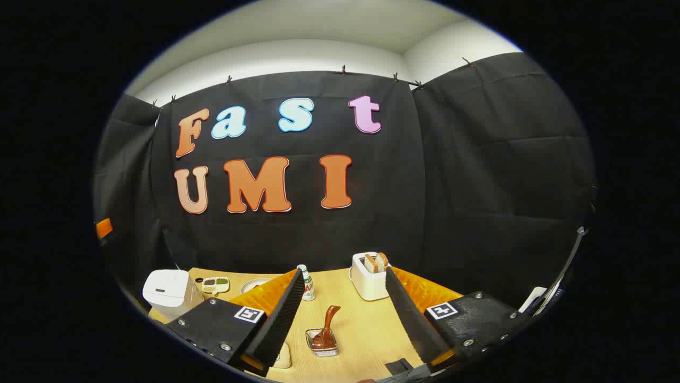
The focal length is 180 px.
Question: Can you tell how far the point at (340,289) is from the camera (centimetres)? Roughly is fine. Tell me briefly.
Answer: Roughly 63cm from the viewpoint.

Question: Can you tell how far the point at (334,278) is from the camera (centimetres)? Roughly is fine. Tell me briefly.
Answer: Roughly 73cm from the viewpoint.

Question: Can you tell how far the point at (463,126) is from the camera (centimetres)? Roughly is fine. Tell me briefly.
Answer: Roughly 66cm from the viewpoint.

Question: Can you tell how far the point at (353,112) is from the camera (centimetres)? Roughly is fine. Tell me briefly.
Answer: Roughly 87cm from the viewpoint.

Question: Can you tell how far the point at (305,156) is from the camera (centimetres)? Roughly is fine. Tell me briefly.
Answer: Roughly 84cm from the viewpoint.

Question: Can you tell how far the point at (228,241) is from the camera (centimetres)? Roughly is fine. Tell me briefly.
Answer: Roughly 80cm from the viewpoint.

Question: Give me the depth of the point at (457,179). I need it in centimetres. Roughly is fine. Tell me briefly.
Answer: Roughly 73cm.

